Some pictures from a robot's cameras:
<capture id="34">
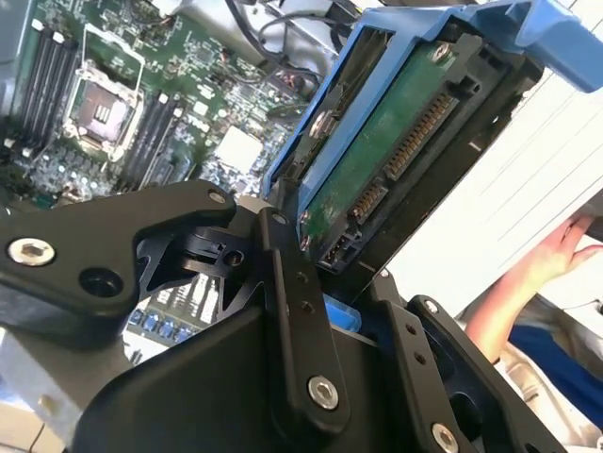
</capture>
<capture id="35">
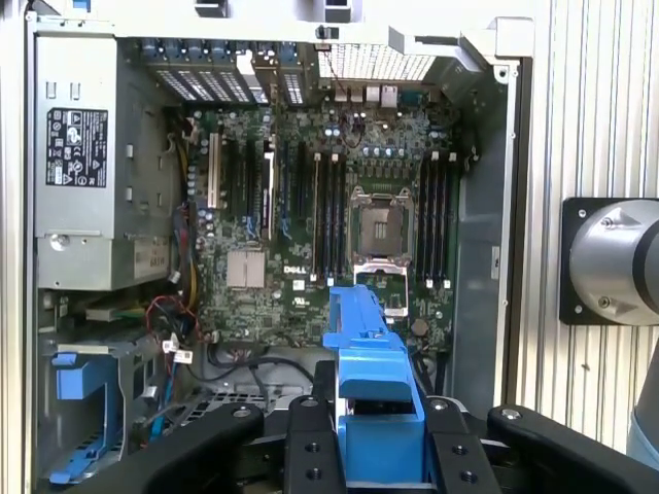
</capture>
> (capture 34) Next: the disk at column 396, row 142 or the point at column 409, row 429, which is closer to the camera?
the point at column 409, row 429
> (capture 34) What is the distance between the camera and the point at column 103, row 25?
~400 millimetres
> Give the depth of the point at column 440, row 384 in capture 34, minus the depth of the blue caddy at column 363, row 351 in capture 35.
-40 millimetres
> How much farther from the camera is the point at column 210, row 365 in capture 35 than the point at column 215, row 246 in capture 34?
401 millimetres
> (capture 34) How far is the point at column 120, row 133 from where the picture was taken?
~458 millimetres
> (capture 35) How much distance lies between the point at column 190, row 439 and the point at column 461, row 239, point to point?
~437 millimetres
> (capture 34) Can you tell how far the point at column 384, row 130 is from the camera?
~109 millimetres
